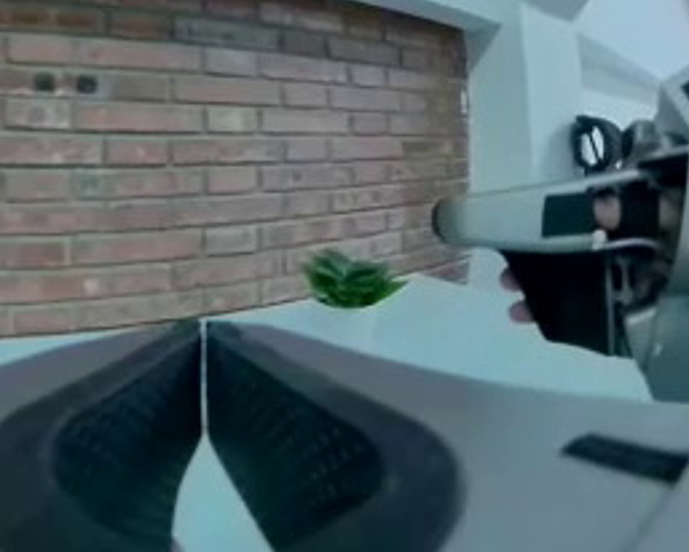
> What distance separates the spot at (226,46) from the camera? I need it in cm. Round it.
65 cm.
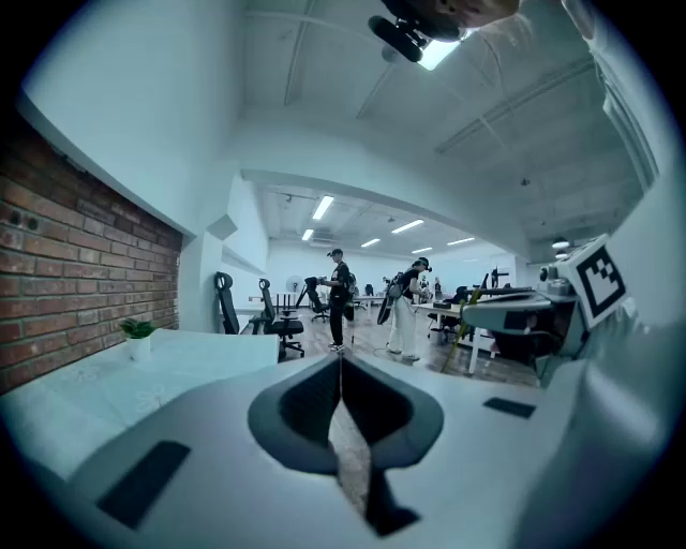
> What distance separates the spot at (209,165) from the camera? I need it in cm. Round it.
92 cm.
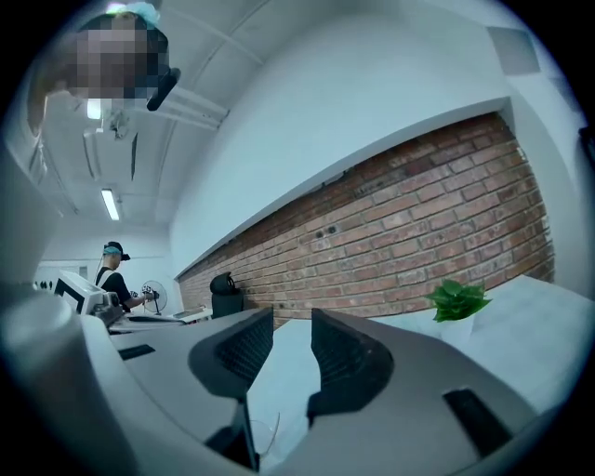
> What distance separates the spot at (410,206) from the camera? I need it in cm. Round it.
46 cm.
